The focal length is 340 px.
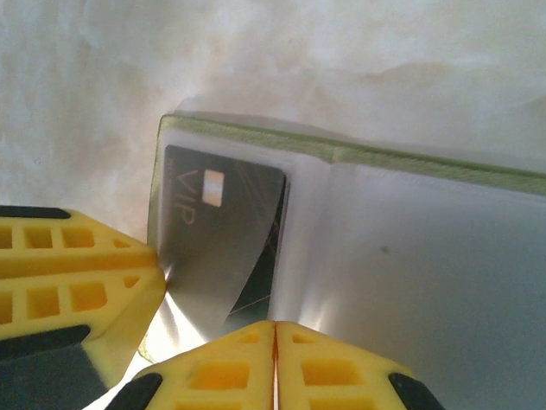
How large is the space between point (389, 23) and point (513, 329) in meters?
0.081

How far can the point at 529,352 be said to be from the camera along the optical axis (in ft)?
0.240

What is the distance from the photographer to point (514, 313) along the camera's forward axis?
74 millimetres

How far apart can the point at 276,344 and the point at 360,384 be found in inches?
0.85

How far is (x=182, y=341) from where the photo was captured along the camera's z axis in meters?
0.134

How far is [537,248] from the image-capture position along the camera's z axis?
0.073 m

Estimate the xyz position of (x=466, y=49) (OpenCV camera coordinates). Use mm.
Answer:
(46, -37, 81)

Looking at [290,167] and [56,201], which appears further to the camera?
[56,201]

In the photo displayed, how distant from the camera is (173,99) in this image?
133 millimetres

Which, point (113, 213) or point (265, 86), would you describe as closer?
point (265, 86)

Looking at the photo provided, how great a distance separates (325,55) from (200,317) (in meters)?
0.097

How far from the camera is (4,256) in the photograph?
0.330 ft

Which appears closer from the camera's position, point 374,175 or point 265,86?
point 374,175

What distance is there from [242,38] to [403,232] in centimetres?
8.2

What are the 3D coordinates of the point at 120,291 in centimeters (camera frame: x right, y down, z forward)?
(-4.9, 2.8, 10.9)

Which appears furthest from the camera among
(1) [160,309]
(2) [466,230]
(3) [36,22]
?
(3) [36,22]

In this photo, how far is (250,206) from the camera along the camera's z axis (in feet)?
0.338

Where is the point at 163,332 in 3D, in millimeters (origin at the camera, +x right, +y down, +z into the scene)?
(-46, 54, 143)

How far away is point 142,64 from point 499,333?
15.2 centimetres

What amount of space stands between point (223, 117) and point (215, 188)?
28 millimetres

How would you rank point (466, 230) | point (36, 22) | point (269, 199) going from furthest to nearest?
point (36, 22) → point (269, 199) → point (466, 230)

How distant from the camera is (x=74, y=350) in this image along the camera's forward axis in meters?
0.091

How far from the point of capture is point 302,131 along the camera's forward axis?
4.14 inches
